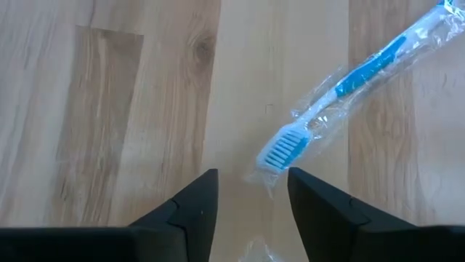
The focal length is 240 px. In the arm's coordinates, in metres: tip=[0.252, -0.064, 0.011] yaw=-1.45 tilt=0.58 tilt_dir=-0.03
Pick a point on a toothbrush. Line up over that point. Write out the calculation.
Toothbrush: pixel (283, 149)
Going straight down, the gripper lands at: (247, 176)
Offset right in the picture ≈ 0.020 m
Offset up in the picture ≈ 0.015 m
Picture right, in the arm's axes = (cos(yaw), sin(yaw)) = (cos(-1.45), sin(-1.45)) = (0.121, -0.993)
Picture up, in the arm's axes = (-sin(yaw), cos(yaw)) = (0.993, 0.121)
Move = offset right · picture right + offset up · picture up = 0.020 · (0.121, -0.993) + 0.015 · (0.993, 0.121) = (0.017, -0.018) m
Target = tip + move = (0.252, -0.064) + (0.017, -0.018) = (0.269, -0.082) m
Distance to move = √(0.017² + (-0.018)²) = 0.025 m
Lined up to begin with (within 0.02 m)? 0.025 ≥ 0.02, so no
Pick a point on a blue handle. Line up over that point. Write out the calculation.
Blue handle: pixel (362, 75)
Going straight down, the gripper lands at: (247, 176)
Offset right in the picture ≈ 0.075 m
Offset up in the picture ≈ 0.063 m
Picture right, in the arm's axes = (cos(yaw), sin(yaw)) = (cos(-1.45), sin(-1.45)) = (0.121, -0.993)
Picture up, in the arm's axes = (-sin(yaw), cos(yaw)) = (0.993, 0.121)
Move = offset right · picture right + offset up · picture up = 0.075 · (0.121, -0.993) + 0.063 · (0.993, 0.121) = (0.072, -0.067) m
Target = tip + move = (0.252, -0.064) + (0.072, -0.067) = (0.324, -0.131) m
Distance to move = √(0.072² + (-0.067)²) = 0.098 m
Lined up to begin with (within 0.02 m)? 0.098 ≥ 0.02, so no
